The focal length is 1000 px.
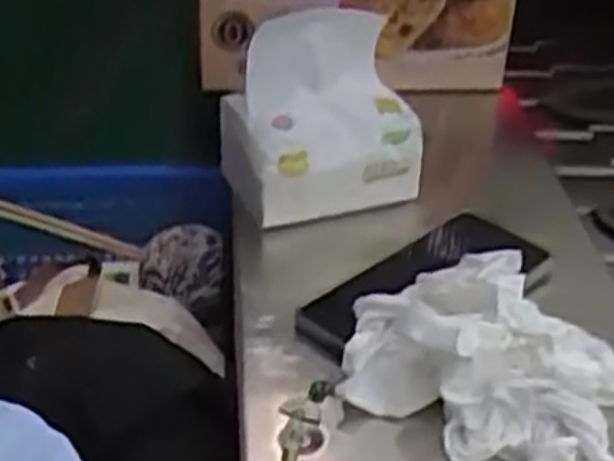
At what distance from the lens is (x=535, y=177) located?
903 millimetres

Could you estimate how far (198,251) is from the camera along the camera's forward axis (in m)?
0.828

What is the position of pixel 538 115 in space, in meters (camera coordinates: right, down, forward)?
(0.229, -0.114, 0.999)

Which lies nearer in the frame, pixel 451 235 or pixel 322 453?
pixel 322 453

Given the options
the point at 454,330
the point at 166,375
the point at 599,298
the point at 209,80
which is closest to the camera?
the point at 454,330

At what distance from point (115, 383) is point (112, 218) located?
311mm

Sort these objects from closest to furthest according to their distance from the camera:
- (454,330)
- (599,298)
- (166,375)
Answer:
(454,330)
(166,375)
(599,298)

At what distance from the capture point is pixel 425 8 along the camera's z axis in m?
0.835

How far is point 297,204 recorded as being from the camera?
0.678 m

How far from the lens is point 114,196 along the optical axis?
2.854ft

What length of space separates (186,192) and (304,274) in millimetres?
210

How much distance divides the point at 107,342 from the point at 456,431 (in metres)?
0.235

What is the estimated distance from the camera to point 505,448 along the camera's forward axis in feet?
1.687

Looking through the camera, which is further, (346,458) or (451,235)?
(451,235)

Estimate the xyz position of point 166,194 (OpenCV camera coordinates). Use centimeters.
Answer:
(-11.9, -3.0, 85.0)

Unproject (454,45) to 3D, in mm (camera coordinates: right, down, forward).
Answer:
(129, -161, 881)

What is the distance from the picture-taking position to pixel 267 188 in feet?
2.197

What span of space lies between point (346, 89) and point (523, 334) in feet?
0.846

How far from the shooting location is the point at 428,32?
2.813 ft

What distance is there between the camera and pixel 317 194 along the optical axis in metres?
0.678

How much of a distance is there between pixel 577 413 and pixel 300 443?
14.4 cm

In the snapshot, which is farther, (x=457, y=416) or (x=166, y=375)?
(x=166, y=375)

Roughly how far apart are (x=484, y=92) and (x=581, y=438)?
1.562 ft
